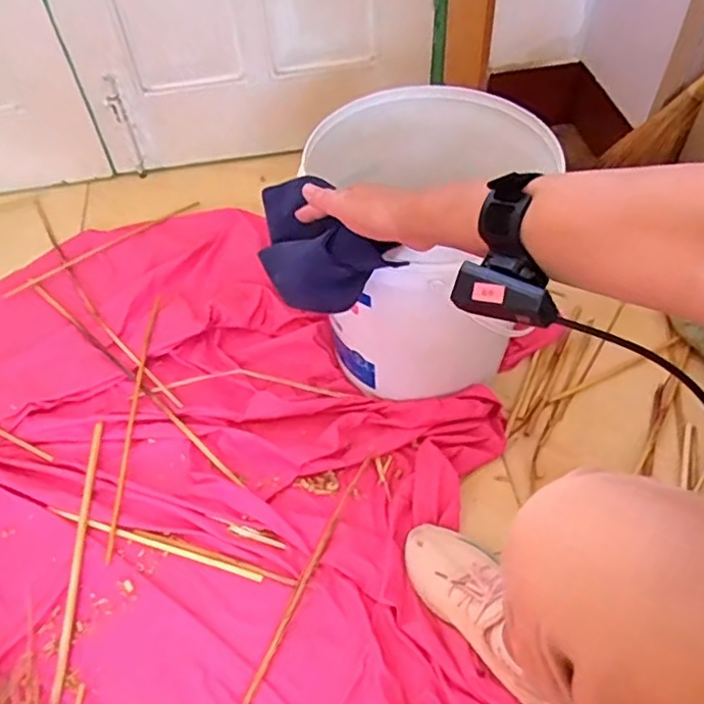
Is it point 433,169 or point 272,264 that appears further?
point 433,169

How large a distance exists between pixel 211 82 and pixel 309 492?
0.722 m

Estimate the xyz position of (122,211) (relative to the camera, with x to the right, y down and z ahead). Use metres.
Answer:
(-0.437, -0.267, 1.187)

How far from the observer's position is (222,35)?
3.331 ft

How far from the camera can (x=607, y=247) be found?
0.364m

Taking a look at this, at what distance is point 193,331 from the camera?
0.926m

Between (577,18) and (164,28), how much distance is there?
70.9 centimetres

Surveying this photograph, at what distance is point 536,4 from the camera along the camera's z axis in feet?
3.403

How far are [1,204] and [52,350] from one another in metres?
0.405

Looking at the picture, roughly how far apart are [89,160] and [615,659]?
116.2 cm

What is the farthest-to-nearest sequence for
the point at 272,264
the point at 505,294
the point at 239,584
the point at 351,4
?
1. the point at 351,4
2. the point at 239,584
3. the point at 272,264
4. the point at 505,294

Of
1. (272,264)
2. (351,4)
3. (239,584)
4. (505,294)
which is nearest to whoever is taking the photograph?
(505,294)

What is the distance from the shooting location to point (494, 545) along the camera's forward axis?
721mm

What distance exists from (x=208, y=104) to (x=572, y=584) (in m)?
1.036

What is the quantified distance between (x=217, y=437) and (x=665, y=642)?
25.19 inches

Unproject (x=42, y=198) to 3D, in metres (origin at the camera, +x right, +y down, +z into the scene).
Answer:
(-0.571, -0.283, 1.149)

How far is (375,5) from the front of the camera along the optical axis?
102.8cm

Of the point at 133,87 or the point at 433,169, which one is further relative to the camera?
the point at 133,87

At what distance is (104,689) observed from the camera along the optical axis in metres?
0.667

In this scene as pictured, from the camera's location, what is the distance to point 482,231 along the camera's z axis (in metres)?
0.431

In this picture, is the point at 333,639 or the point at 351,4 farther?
the point at 351,4

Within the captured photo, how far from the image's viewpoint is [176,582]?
0.725 metres

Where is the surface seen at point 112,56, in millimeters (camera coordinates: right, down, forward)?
(-389, -480, 1012)
